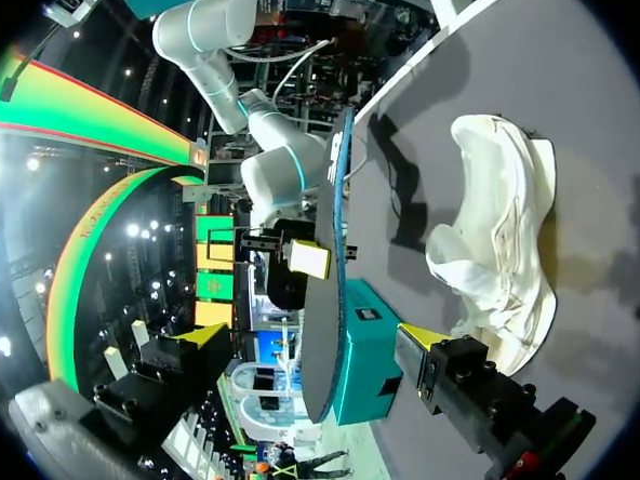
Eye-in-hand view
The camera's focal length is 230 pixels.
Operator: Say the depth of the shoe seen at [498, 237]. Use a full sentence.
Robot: The shoe seen at [498, 237] lies at roughly 0.13 metres from the camera.
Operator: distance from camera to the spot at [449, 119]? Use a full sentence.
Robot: The spot at [449, 119] sits 0.32 metres from the camera.
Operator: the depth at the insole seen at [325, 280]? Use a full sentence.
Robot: Relative to the camera, the insole seen at [325, 280] sits at a depth of 0.17 metres.
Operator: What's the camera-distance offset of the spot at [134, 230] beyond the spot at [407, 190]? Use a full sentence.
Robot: Measured from the camera, the spot at [134, 230] sits behind the spot at [407, 190] by 3.56 metres.
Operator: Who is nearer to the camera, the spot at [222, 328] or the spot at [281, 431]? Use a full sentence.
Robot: Measured from the camera, the closer of the spot at [222, 328] and the spot at [281, 431] is the spot at [222, 328].
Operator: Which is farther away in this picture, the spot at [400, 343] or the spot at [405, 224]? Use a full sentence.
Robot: In terms of distance to the camera, between the spot at [400, 343] and the spot at [405, 224] the larger belongs to the spot at [405, 224].
